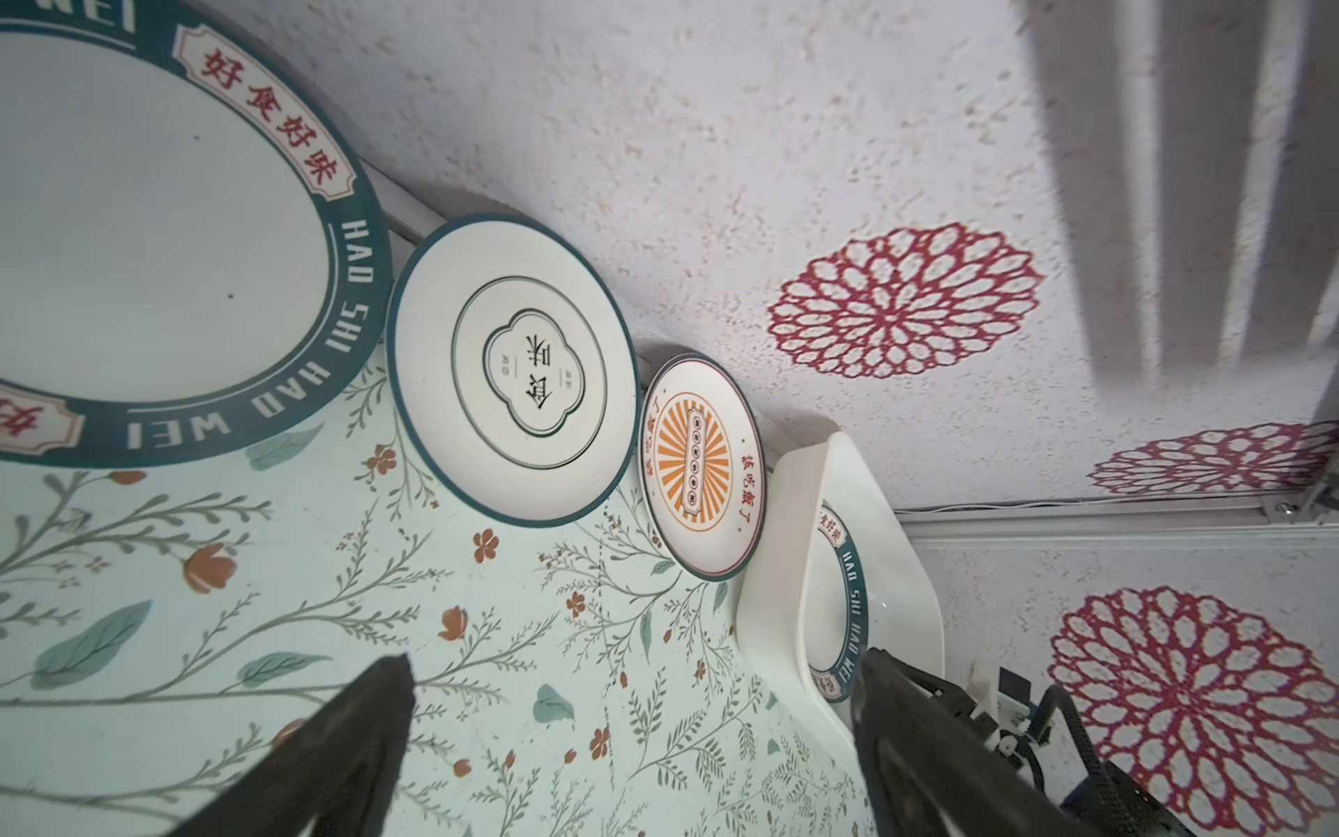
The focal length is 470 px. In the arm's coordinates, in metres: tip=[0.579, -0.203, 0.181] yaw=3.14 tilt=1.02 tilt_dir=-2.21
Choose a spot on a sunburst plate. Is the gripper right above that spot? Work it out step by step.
Sunburst plate: pixel (699, 463)
Spot straight below the gripper: (355, 619)
Gap right in the picture ≈ 0.253 m
Gap up in the picture ≈ 0.099 m
Picture right, in the arm's axes = (cos(yaw), sin(yaw)) = (cos(3.14), sin(3.14)) = (-1.000, 0.002)
Picture up, in the arm's axes = (-sin(yaw), cos(yaw)) = (-0.002, -1.000)
Move = gap right × picture right + gap up × picture up = 0.253 × (-1.000, 0.002) + 0.099 × (-0.002, -1.000) = (-0.253, -0.098) m
Goal = tip + move = (0.579, -0.203) + (-0.253, -0.098) = (0.326, -0.301) m
Distance to move = √((-0.253)² + (-0.098)²) = 0.271 m
Lined up (within 0.02 m)? 0.271 ≥ 0.02, so no
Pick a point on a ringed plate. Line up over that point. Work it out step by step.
Ringed plate: pixel (515, 362)
Spot straight below the gripper: (355, 619)
Gap right in the picture ≈ 0.067 m
Gap up in the picture ≈ 0.135 m
Picture right, in the arm's axes = (cos(yaw), sin(yaw)) = (cos(3.14), sin(3.14)) = (-1.000, 0.002)
Picture up, in the arm's axes = (-sin(yaw), cos(yaw)) = (-0.002, -1.000)
Move = gap right × picture right + gap up × picture up = 0.067 × (-1.000, 0.002) + 0.135 × (-0.002, -1.000) = (-0.067, -0.135) m
Goal = tip + move = (0.579, -0.203) + (-0.067, -0.135) = (0.512, -0.338) m
Distance to move = √((-0.067)² + (-0.135)²) = 0.151 m
Lined up already (within 0.02 m)? 0.151 ≥ 0.02, so no
